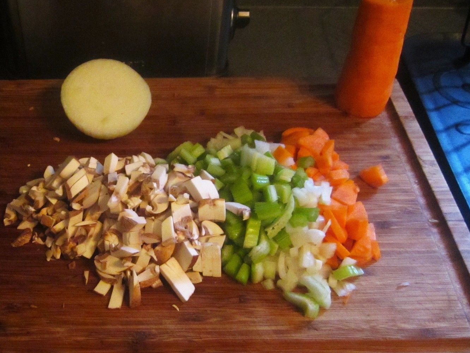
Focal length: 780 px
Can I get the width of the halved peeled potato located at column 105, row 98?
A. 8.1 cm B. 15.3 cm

A. 8.1 cm

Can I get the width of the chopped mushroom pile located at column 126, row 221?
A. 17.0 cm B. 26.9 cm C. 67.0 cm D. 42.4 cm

A. 17.0 cm

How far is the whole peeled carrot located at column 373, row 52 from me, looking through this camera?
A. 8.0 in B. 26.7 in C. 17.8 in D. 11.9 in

B. 26.7 in

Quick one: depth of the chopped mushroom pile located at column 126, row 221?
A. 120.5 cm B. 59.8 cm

B. 59.8 cm

